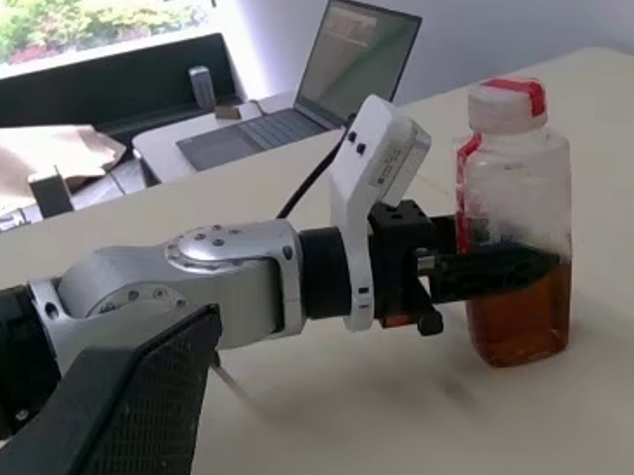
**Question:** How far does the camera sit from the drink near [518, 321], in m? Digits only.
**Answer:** 0.375

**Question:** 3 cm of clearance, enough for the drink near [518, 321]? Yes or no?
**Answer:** No

